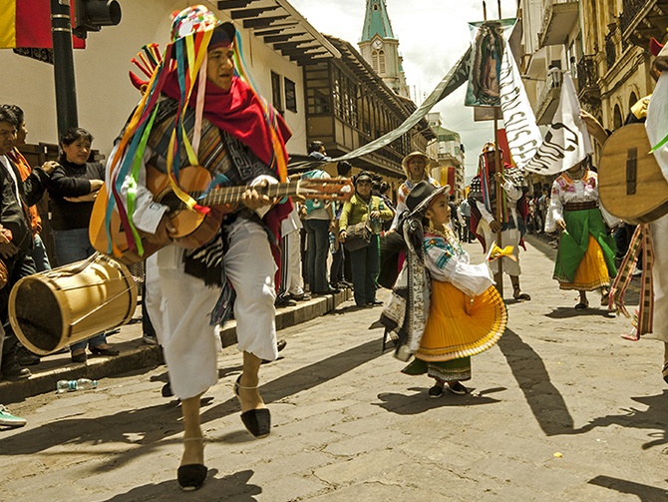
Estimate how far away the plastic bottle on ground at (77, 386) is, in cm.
617.4
